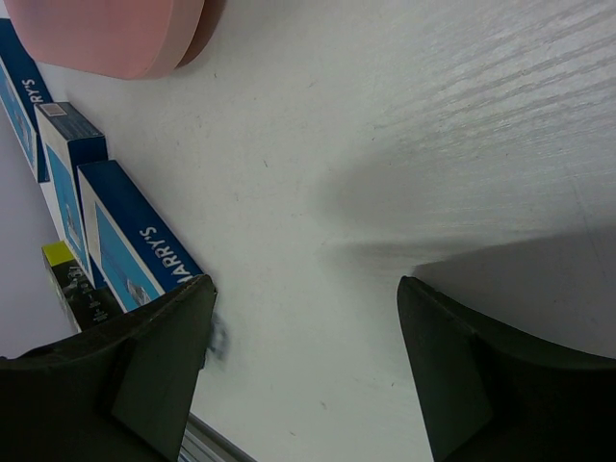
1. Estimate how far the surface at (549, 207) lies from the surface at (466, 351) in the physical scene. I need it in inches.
2.0
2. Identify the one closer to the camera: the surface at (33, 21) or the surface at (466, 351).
surface at (466, 351)
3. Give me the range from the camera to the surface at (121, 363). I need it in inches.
3.0
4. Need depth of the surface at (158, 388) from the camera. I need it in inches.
3.7
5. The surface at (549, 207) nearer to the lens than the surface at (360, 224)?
Yes
